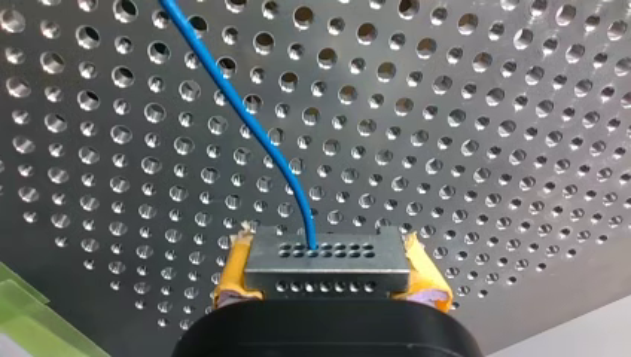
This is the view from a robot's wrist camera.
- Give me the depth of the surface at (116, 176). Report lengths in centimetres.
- 22 centimeters.
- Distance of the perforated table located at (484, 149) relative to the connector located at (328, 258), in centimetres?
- 15 centimeters.
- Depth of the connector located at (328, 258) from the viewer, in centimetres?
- 11 centimeters.
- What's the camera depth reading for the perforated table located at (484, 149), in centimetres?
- 24 centimeters.
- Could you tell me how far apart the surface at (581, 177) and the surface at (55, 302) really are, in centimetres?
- 31 centimeters.
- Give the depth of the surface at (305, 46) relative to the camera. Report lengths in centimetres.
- 20 centimeters.
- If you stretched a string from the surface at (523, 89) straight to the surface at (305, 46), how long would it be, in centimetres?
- 11 centimeters.
